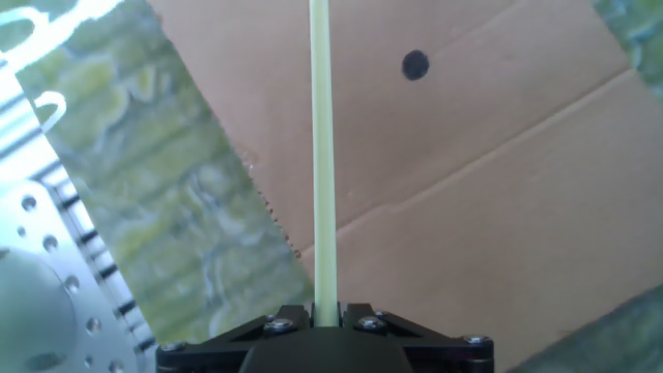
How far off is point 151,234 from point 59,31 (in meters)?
0.228

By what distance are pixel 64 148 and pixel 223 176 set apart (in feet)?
0.541

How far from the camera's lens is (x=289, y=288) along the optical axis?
17.67 inches

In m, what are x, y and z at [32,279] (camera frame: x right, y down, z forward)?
(-0.292, 0.094, 0.454)

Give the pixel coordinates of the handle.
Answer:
(322, 155)

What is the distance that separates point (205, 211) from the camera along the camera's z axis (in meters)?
0.461

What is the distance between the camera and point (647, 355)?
422 millimetres

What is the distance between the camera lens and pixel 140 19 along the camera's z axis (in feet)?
1.544

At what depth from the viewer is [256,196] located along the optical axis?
0.456 meters

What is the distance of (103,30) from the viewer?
47.4cm

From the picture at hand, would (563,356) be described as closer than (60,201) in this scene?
Yes

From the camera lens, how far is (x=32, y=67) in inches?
18.82

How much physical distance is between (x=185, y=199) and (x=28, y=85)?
0.662 feet

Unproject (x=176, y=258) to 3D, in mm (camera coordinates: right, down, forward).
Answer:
(-155, 75, 461)

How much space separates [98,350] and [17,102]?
26.4cm

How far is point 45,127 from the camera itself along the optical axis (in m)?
0.475

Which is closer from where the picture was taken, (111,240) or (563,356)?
(563,356)
